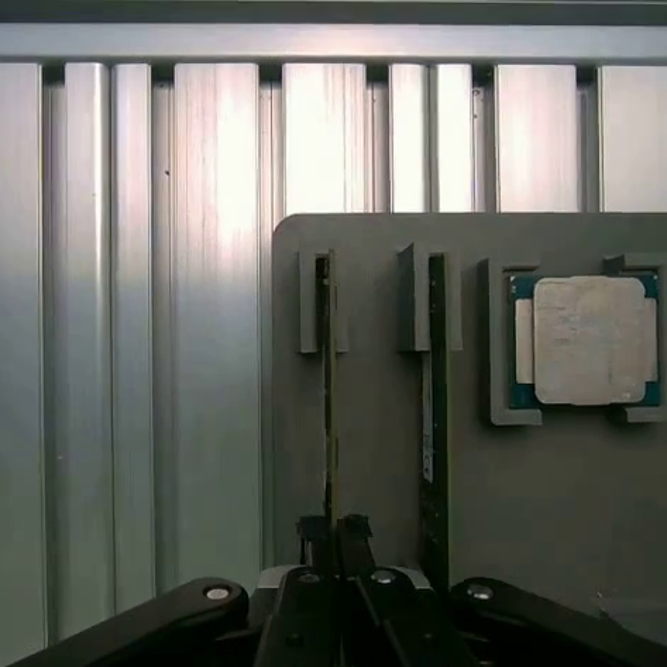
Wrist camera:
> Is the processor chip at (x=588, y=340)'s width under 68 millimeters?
yes
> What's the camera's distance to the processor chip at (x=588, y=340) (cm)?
18.5 centimeters
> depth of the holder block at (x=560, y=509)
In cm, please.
19.8 centimeters
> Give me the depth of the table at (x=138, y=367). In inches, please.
8.0 inches
